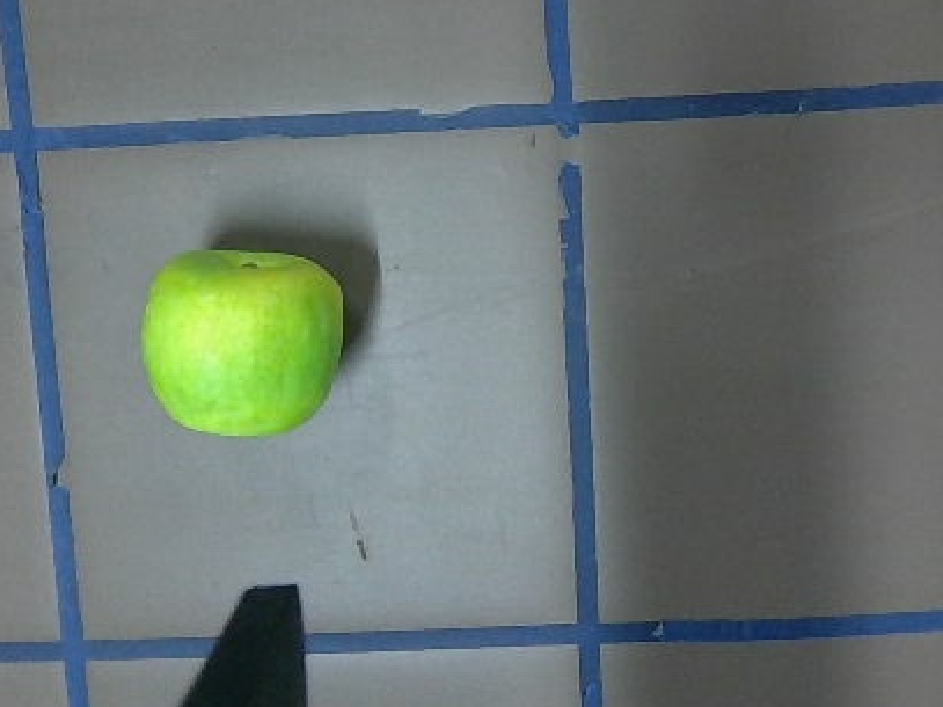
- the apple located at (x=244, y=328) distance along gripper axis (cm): 24.5
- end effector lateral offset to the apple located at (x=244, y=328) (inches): 5.0 to the left
